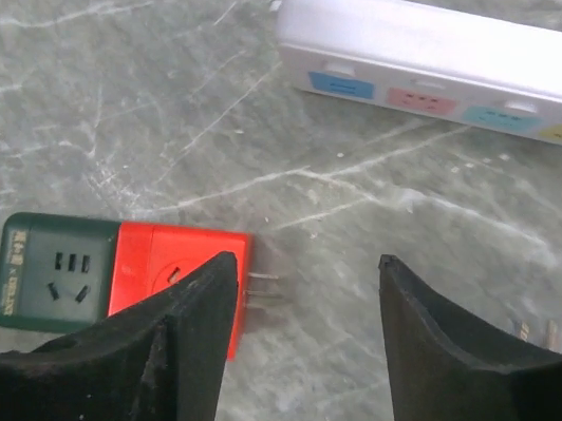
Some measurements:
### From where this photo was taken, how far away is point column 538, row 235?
It's roughly 25.0 centimetres from the lens.

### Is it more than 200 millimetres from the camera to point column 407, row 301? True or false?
False

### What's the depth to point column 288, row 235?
Depth: 27.2 centimetres.

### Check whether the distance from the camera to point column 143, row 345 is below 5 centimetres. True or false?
False

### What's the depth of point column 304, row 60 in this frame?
It's about 21.2 centimetres away.

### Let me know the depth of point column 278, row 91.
Close to 27.8 centimetres.

